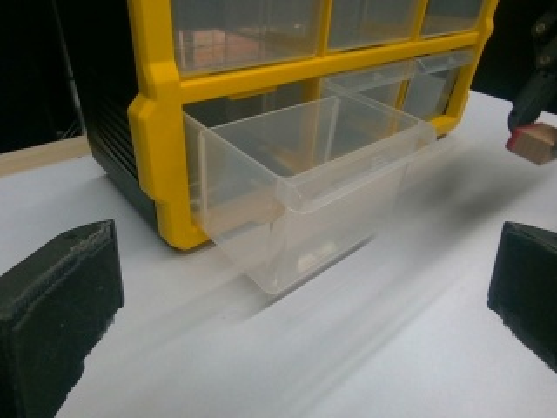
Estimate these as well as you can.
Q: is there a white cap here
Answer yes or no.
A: No.
